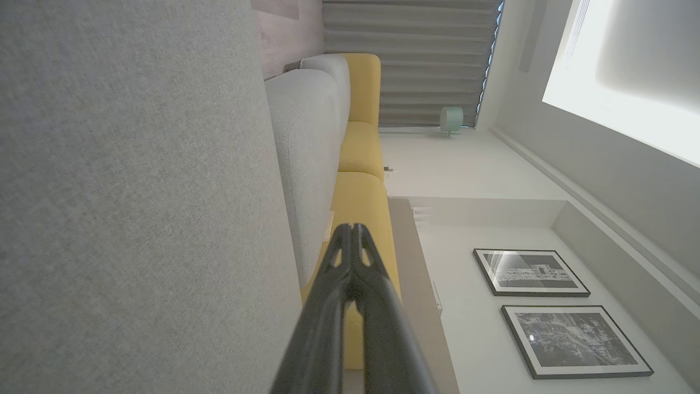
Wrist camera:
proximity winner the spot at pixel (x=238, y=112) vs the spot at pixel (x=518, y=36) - the spot at pixel (x=238, y=112)
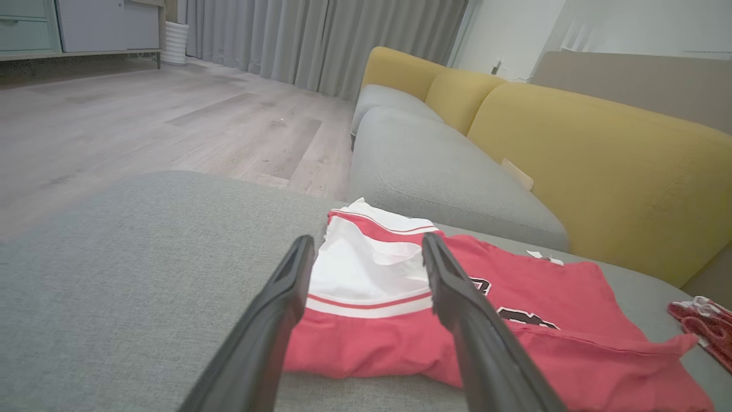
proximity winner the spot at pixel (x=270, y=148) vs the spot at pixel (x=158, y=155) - the spot at pixel (x=158, y=155)
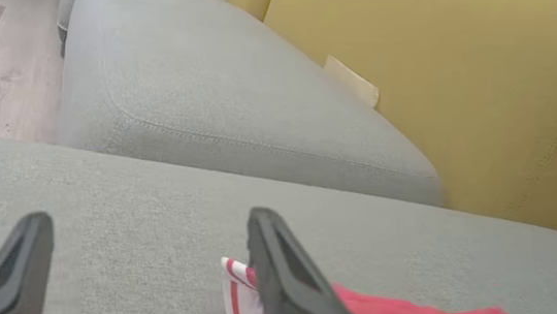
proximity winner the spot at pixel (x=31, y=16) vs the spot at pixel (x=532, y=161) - the spot at pixel (x=532, y=161)
